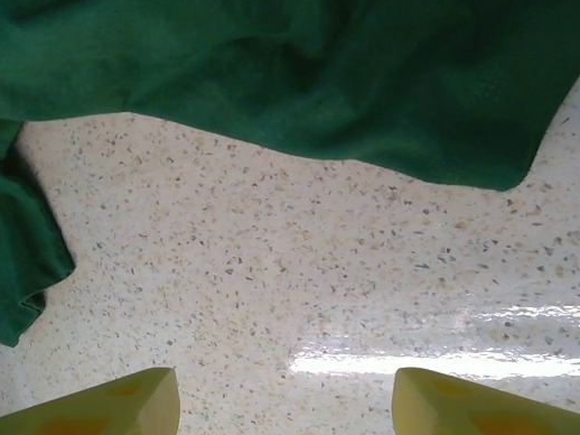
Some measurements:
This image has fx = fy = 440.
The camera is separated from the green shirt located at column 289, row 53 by 6.7 in.
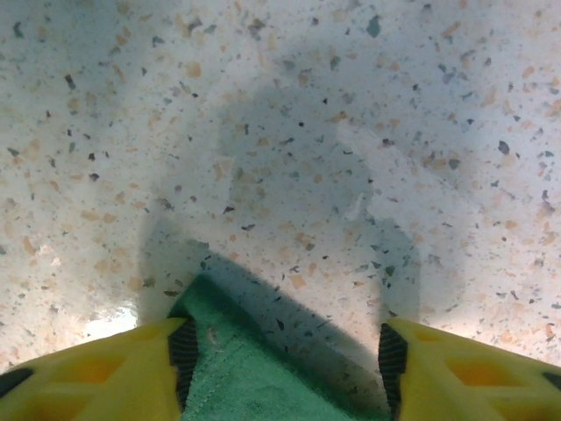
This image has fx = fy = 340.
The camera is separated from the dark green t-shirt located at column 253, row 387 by 3.7 in.
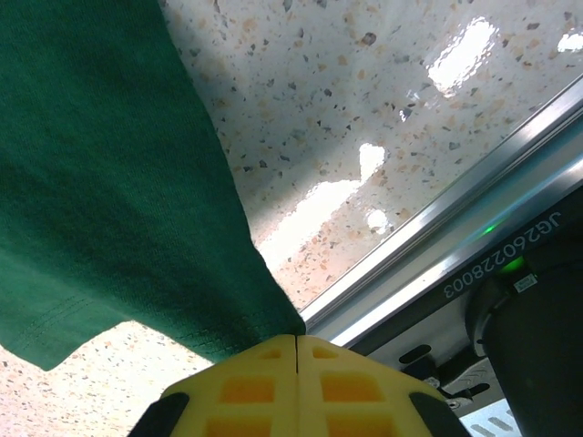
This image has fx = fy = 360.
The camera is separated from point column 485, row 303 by 5.1 in.
